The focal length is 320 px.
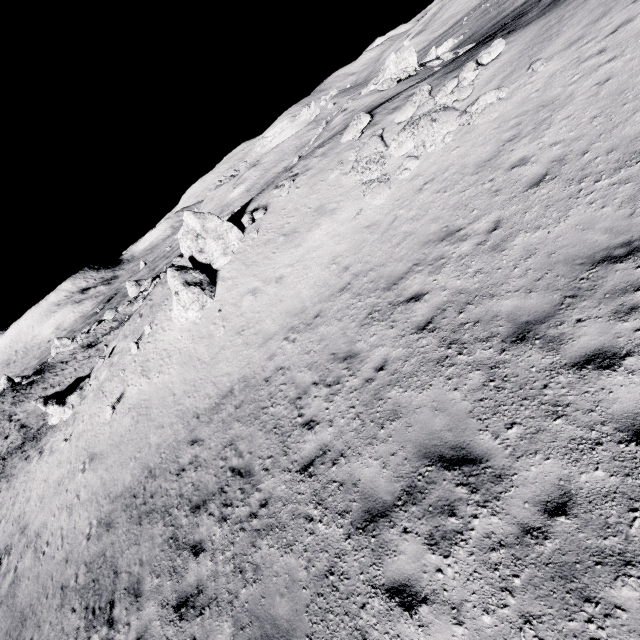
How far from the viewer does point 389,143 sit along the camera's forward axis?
46.6 feet

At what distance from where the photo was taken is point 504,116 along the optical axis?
9555 mm

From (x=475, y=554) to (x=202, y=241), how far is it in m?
18.8

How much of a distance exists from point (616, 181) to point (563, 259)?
69.0 inches

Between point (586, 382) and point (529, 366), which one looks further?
point (529, 366)

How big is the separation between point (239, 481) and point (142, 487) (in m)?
5.69

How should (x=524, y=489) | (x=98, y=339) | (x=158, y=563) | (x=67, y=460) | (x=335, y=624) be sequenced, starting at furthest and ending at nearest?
(x=98, y=339) → (x=67, y=460) → (x=158, y=563) → (x=335, y=624) → (x=524, y=489)

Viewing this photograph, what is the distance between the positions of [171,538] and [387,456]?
23.2 ft

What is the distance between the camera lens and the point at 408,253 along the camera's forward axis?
9.45 metres

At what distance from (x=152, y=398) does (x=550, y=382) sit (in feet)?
53.6

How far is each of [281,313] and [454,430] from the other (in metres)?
8.88

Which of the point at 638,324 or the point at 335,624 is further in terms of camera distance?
the point at 335,624

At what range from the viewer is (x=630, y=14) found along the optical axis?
791 centimetres

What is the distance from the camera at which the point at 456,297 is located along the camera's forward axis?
716 cm

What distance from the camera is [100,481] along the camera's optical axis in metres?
13.7

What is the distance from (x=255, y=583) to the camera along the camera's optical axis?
6.24 m

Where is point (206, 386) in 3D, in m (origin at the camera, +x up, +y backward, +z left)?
(-2.81, -13.51, 4.79)

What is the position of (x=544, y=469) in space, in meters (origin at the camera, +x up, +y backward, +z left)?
(-1.92, -4.11, -2.88)

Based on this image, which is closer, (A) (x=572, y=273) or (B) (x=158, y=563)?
(A) (x=572, y=273)

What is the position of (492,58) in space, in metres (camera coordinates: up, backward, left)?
(9.79, -11.98, -6.46)

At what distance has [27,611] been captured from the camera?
11.0m

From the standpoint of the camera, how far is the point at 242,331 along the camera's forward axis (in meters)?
14.2

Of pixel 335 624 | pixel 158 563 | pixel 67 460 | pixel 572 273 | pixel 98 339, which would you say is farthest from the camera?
pixel 98 339
